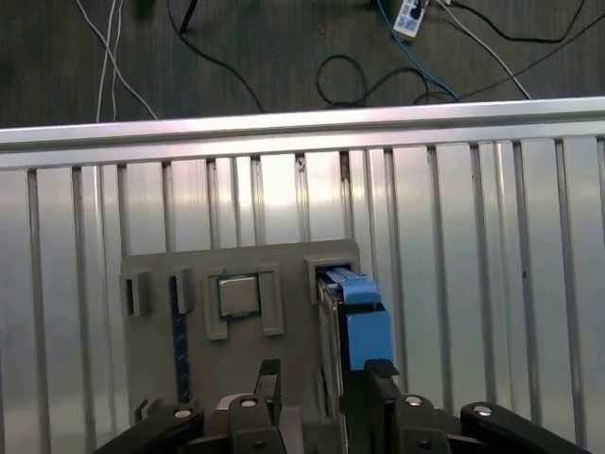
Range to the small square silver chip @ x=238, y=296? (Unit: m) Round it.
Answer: 0.31 m or so.
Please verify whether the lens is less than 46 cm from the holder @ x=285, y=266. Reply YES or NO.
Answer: YES
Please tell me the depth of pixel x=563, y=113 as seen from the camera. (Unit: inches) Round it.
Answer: I'd estimate 13 in.
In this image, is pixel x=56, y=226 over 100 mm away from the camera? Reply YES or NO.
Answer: YES
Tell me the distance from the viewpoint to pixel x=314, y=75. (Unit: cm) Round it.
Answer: 119 cm.
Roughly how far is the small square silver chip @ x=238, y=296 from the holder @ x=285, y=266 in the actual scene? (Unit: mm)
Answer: The distance is about 47 mm.
